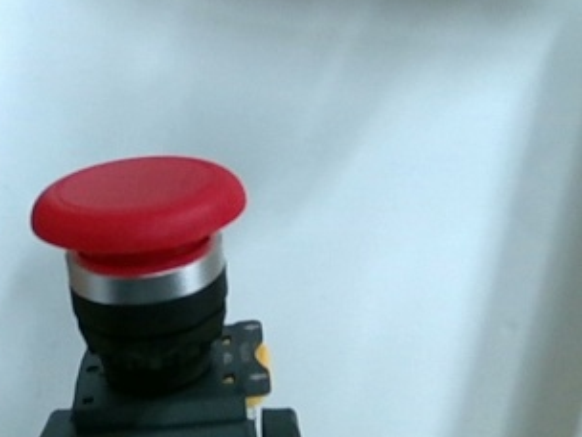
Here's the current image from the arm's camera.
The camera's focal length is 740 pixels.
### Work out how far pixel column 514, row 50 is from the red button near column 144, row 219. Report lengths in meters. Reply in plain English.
In the real scene, pixel column 514, row 50 and the red button near column 144, row 219 are separated by 0.152 meters, point to point.

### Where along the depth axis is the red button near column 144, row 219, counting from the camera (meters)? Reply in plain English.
The distance from the camera to the red button near column 144, row 219 is 0.128 meters.

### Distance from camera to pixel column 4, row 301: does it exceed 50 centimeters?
no

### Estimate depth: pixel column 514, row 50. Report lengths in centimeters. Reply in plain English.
The depth of pixel column 514, row 50 is 23.5 centimeters.

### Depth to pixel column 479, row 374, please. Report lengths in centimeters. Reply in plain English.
From where the picture was taken, pixel column 479, row 374 is about 28.5 centimeters away.

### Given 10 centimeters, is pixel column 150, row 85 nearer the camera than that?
no

